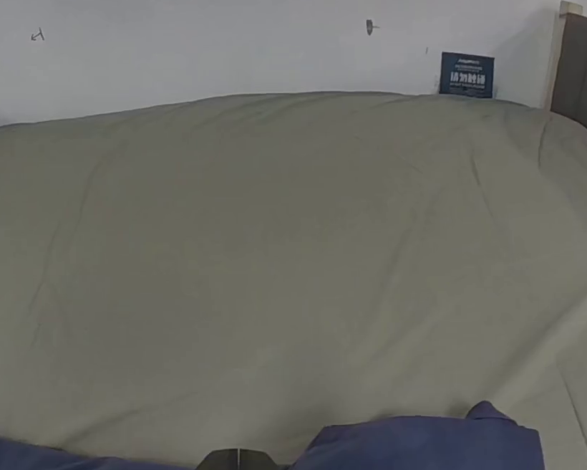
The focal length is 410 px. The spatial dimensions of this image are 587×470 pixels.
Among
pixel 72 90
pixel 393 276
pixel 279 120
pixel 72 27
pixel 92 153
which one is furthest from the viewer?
pixel 72 90

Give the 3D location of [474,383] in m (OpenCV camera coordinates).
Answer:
(0.173, 0.134, 0.343)

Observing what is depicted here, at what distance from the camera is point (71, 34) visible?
100.2 cm

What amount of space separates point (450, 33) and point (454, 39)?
0.02 m

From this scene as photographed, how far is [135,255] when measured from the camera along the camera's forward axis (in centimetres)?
49.4

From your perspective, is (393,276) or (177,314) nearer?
(177,314)

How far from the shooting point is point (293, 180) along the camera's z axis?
25.40 inches

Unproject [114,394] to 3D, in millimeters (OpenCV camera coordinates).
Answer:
(-162, 144, 326)

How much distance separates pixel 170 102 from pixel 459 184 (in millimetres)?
874

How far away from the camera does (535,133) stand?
2.755 ft

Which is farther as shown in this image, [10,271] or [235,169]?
[235,169]

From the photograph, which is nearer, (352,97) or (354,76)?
(352,97)

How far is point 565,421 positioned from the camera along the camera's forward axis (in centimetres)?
30.2

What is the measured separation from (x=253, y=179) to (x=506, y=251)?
0.39 m

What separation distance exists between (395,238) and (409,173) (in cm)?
19.0

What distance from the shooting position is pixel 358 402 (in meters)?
0.33

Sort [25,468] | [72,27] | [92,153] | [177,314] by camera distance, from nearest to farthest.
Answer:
[25,468], [177,314], [92,153], [72,27]

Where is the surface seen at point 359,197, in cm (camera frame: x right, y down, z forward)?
(9.9, -5.6, 60.2)

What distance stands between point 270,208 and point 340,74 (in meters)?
0.72

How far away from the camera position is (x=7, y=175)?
734 mm

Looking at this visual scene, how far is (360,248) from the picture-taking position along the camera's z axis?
500 millimetres

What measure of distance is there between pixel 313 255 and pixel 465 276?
18.6 centimetres

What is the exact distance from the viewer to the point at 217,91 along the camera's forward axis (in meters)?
1.14
